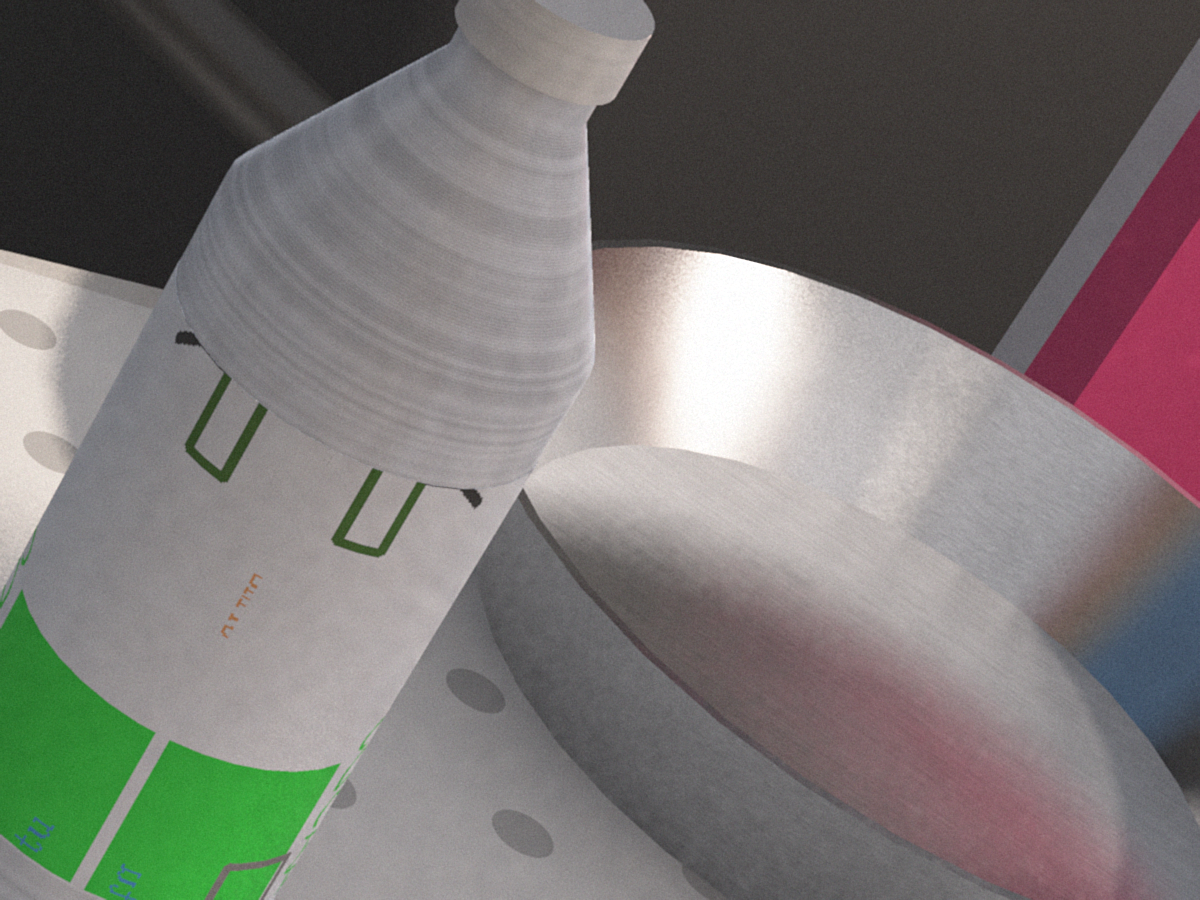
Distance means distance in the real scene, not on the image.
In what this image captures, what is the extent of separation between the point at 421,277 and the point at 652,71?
2.160 ft

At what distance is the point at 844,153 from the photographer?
4.456 feet

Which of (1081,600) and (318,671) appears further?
(1081,600)

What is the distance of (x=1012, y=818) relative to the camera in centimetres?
91.8

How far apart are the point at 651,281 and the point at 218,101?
0.12 metres

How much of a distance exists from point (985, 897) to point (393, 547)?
0.594 ft

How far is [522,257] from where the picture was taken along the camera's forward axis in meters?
0.67

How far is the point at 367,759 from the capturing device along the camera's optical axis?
32.17 inches

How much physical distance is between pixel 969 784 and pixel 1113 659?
0.09 metres

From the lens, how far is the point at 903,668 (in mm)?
950

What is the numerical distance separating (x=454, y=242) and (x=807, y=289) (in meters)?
0.34

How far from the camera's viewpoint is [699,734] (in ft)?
2.66

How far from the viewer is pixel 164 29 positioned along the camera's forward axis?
914 millimetres

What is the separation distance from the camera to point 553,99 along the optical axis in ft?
2.17

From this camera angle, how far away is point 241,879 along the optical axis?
0.72 meters

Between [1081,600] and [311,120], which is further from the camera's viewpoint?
[1081,600]

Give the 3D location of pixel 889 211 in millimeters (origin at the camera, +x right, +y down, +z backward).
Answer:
(98, -80, -1381)

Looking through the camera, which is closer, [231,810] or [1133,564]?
[231,810]

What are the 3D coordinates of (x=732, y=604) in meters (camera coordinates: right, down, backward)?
(0.030, 0.035, -0.934)

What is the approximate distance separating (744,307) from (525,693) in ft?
0.52

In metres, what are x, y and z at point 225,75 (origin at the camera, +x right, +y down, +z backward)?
(-0.084, -0.084, -0.914)
